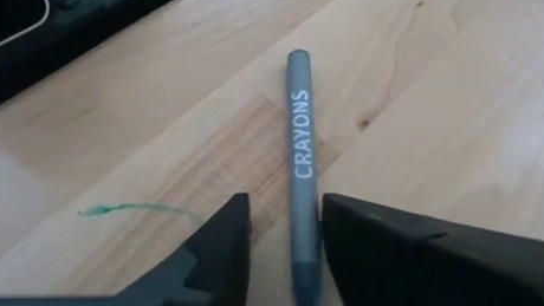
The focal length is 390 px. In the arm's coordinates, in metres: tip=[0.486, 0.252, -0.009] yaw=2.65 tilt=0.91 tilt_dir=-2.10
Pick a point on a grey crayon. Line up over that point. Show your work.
Grey crayon: pixel (300, 140)
Going straight down, the gripper lands at: (297, 213)
Gap right in the image ≈ 0.002 m
Gap up in the image ≈ 0.023 m
Image right, in the arm's axes = (cos(yaw), sin(yaw)) = (cos(2.65), sin(2.65)) = (-0.882, 0.472)
Image up, in the arm's axes = (-sin(yaw), cos(yaw)) = (-0.472, -0.882)
Move = gap right · image right + gap up · image up = 0.002 · (-0.882, 0.472) + 0.023 · (-0.472, -0.882) = (-0.013, -0.019) m
Goal = tip + move = (0.486, 0.252) + (-0.013, -0.019) = (0.473, 0.233) m
Length of the move = √((-0.013)² + (-0.019)²) = 0.023 m
Lined up before the move (within 0.02 m)? 0.023 ≥ 0.02, so no
